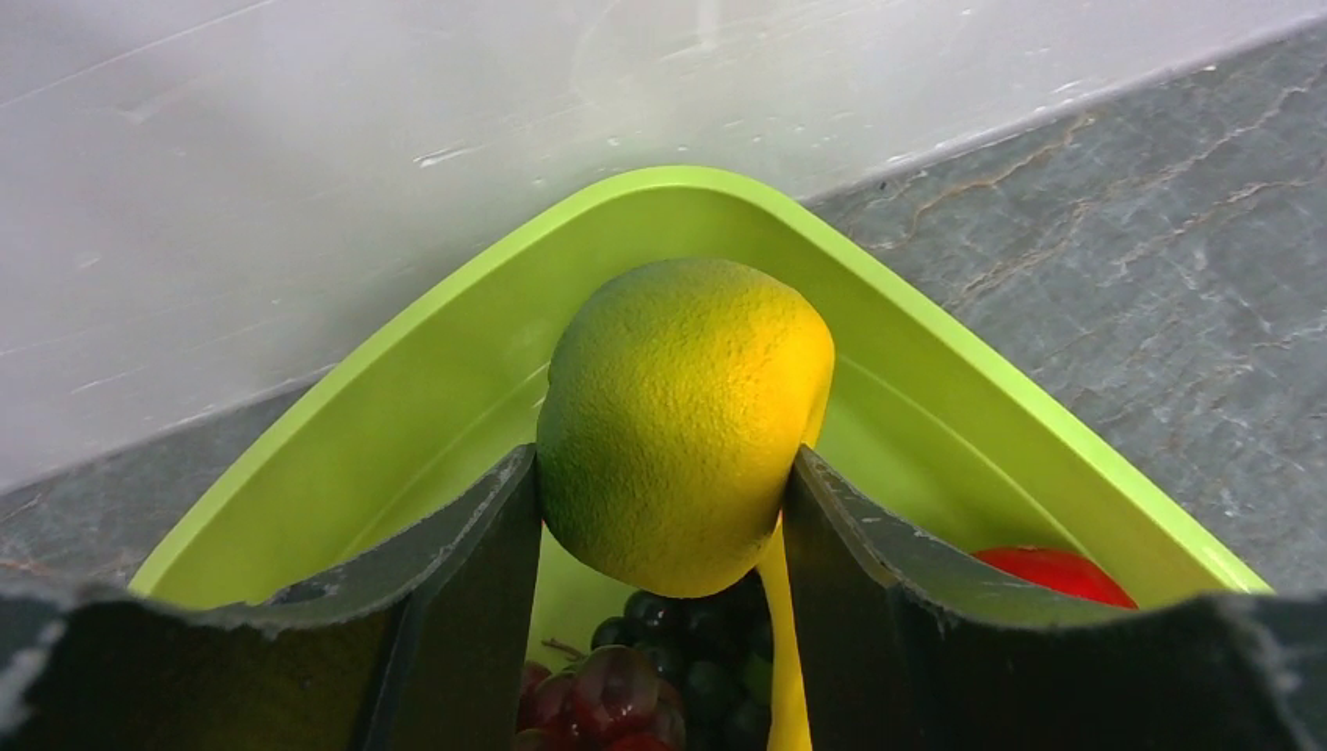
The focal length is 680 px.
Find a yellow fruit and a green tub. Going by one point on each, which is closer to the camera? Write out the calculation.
Yellow fruit: at (694, 355), depth ≈ 12.6 cm
Green tub: at (952, 438), depth ≈ 23.1 cm
Compare the depths: 12.6 < 23.1
Answer: yellow fruit
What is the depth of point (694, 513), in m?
0.12
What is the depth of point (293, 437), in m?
0.21
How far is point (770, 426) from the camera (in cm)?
12.6
